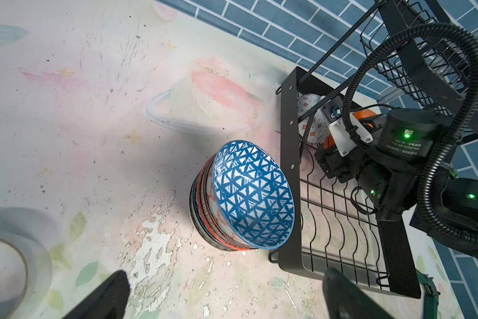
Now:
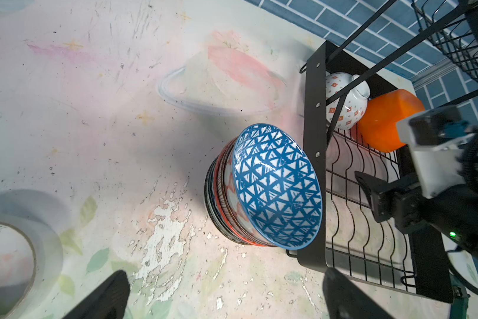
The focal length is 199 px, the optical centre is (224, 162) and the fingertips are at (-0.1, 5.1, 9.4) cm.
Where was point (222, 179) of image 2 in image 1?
[205, 190]
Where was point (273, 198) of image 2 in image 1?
[252, 207]
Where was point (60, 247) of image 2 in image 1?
[49, 262]
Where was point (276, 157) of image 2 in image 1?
[254, 169]
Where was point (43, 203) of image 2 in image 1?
[34, 220]
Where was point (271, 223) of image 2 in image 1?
[250, 229]
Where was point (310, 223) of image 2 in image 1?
[284, 227]
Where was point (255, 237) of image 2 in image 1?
[236, 240]
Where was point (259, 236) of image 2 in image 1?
[239, 239]
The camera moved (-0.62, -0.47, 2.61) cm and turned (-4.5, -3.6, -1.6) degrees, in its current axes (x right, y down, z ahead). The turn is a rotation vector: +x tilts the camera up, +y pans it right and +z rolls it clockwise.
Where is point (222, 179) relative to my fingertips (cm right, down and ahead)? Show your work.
Same point in image 1: (205, 190)
Lens distortion: small
Without the rotation = (205, 190) rotated by (4.5, 3.6, 1.6) degrees = (217, 174)
Parallax in x = 217 - 222 = -5 px, too small to triangulate
Depth: about 18.8 cm
Right of the camera = (x - centre x) * depth / focal length = (222 - 224) * 18.8 / 199 = -0.2 cm
Down from the camera = (y - centre y) * depth / focal length = (179 - 162) * 18.8 / 199 = 1.6 cm
From the fingertips = (right, down, depth) - fingertips = (-0.2, 1.6, 18.8) - (-0.1, 5.1, 9.4) = (-0.1, -3.5, 9.4) cm
Would closing now pinch that exact spot? no
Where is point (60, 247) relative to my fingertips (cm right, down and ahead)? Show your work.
Same point in image 1: (49, 262)
Lens distortion: small
Without the rotation = (49, 262) rotated by (4.5, 3.6, 1.6) degrees = (73, 234)
Parallax in x = 73 - 60 = 13 px
Pixels from centre = 73 - 224 = -151 px
Depth = (focal length * move right - pixels from centre * move ahead) / parallax = (199 * (-0.62) - (-151) * 2.61) / 13 = (-123.38 - (-394.11)) / 13 = 270.73 / 13 = 20.8 cm
Right of the camera: about -17.2 cm
Down from the camera: about 8.2 cm
From the fingertips = (right, down, depth) - fingertips = (-17.2, 8.2, 20.8) - (-0.1, 5.1, 9.4) = (-17.1, 3.1, 11.4) cm
Would closing now pinch that exact spot? no
